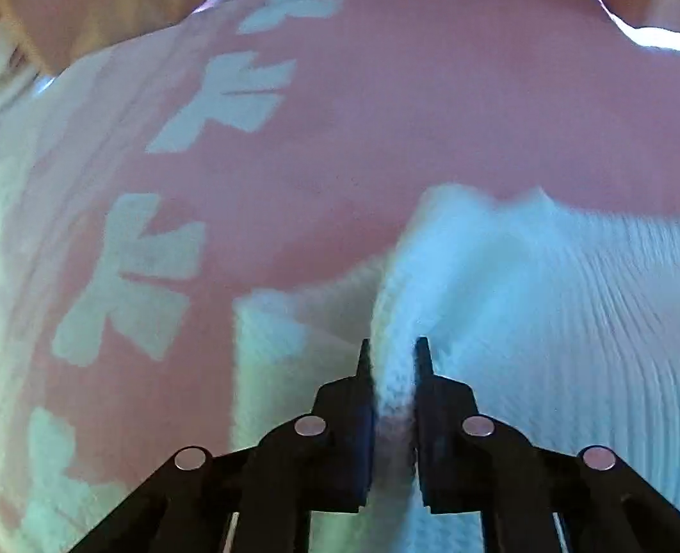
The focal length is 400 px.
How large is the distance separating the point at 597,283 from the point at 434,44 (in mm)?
203

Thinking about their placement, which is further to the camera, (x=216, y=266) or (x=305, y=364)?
(x=216, y=266)

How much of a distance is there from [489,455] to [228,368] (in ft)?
0.401

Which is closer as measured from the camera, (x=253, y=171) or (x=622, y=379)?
(x=622, y=379)

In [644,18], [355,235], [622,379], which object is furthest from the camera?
[644,18]

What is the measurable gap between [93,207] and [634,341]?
31.0cm

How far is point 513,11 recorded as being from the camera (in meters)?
0.260

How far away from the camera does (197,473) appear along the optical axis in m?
0.069

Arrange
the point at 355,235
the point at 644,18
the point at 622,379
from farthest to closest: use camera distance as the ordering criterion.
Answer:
1. the point at 644,18
2. the point at 355,235
3. the point at 622,379

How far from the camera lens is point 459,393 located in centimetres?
9.2

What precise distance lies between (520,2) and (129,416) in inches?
16.57

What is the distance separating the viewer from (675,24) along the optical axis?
21.7cm

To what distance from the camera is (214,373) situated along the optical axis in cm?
16.3

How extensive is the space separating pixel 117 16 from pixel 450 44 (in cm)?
32.1

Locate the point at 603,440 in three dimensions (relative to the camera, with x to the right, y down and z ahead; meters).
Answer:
(0.101, 0.068, 0.121)

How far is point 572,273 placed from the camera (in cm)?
15.3

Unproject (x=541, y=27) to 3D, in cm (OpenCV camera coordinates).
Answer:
(16.2, -20.8, 24.9)

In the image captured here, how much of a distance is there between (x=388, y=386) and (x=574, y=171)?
0.165 metres

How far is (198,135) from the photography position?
0.230m

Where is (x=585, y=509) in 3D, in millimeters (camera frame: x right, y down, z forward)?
(44, 45, 54)

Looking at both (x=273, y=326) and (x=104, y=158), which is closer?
(x=273, y=326)

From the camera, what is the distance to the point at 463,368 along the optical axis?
141 millimetres

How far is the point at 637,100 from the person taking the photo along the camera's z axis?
20.5cm
